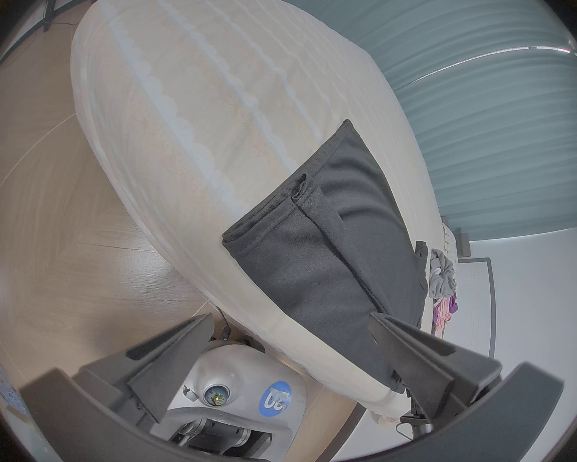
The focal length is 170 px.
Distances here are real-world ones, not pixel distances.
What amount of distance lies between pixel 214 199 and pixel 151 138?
70 mm

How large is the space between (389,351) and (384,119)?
24.36 inches

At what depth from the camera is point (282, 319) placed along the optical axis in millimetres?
155

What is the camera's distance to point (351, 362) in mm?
195

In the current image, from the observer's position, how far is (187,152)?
11.1 centimetres

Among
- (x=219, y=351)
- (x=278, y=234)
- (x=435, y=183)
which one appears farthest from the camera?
(x=435, y=183)

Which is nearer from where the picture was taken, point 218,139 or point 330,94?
point 218,139

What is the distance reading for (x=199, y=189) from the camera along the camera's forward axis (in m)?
0.12

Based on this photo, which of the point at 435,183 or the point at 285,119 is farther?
the point at 435,183

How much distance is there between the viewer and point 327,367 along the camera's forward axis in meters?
0.20

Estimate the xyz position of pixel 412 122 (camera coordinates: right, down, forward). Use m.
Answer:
(1.046, -0.927, 1.084)

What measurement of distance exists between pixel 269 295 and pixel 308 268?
0.04 m

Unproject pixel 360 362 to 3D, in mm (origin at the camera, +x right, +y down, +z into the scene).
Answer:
(109, 201, 204)

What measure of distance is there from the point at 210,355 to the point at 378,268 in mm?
341

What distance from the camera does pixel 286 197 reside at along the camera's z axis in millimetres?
155

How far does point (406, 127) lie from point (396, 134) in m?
0.44

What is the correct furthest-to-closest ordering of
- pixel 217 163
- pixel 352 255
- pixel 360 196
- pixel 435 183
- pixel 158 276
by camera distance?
pixel 435 183, pixel 158 276, pixel 360 196, pixel 352 255, pixel 217 163

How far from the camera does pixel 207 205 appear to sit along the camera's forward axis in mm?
121

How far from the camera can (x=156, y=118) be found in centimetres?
9.5

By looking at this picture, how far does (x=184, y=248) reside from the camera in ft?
0.43

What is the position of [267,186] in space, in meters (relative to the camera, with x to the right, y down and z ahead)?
(-0.019, -0.040, 0.150)

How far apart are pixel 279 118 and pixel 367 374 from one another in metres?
0.41

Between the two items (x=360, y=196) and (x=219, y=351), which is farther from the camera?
(x=219, y=351)
